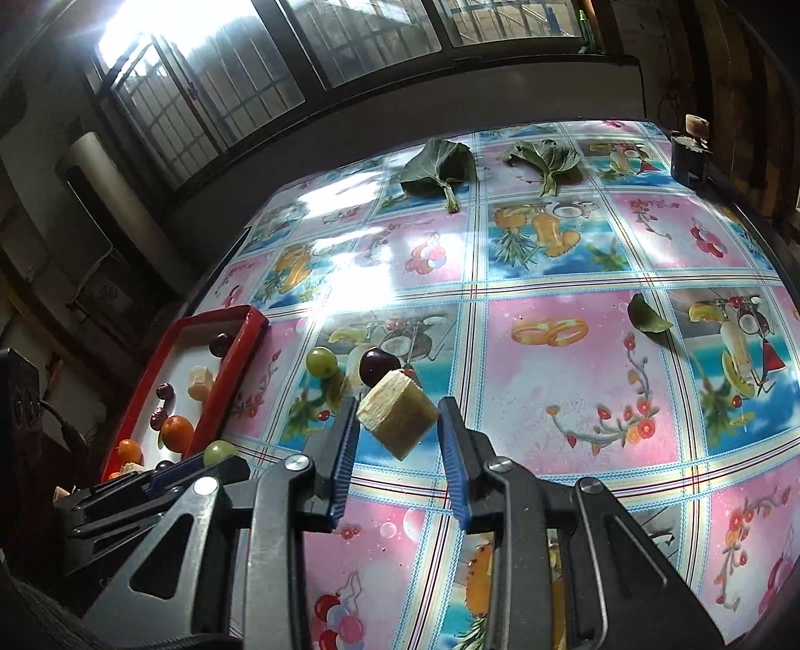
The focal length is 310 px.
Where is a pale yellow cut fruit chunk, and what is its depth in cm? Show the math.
Pixel: (398, 414)
Edge pixels: (372, 388), (422, 436)
Apparent size = √((422 − 372)² + (436 − 388)²) = 69 px
Real size ≈ 2.6 cm
Distance = focal length × real size ÷ apparent size = 310 × 2.6 ÷ 69 = 11.7 cm
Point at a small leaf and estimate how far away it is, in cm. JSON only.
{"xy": [645, 319], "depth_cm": 15.9}
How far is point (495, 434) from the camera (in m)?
0.161
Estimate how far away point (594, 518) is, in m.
0.053
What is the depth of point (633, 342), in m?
0.156
